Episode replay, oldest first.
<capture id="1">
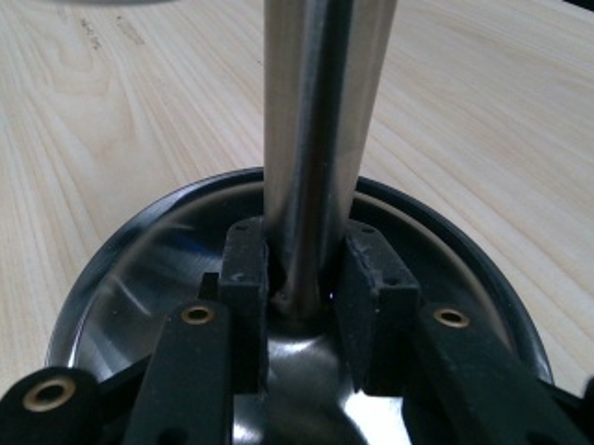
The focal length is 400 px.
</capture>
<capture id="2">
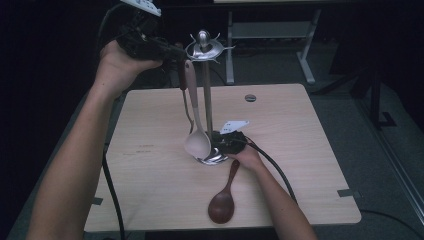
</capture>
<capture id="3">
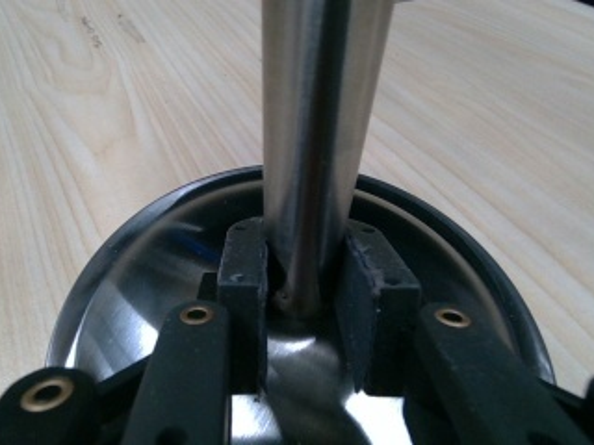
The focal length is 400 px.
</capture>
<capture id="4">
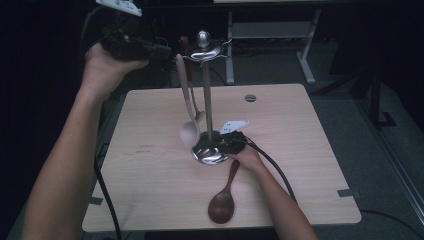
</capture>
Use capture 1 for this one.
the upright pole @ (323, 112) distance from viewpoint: 0.053 meters.
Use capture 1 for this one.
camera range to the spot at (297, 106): 0.053 meters.
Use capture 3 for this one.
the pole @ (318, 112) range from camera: 0.053 meters.
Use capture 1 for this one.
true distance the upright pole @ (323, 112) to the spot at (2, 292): 0.134 meters.
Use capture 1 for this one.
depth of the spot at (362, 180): 0.173 meters.
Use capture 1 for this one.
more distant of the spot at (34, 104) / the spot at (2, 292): The spot at (34, 104).
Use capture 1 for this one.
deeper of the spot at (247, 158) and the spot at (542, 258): The spot at (247, 158).
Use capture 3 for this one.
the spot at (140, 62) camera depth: 0.236 meters.
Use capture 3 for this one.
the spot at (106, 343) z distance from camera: 0.095 meters.
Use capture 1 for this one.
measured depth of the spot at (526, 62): 0.260 meters.
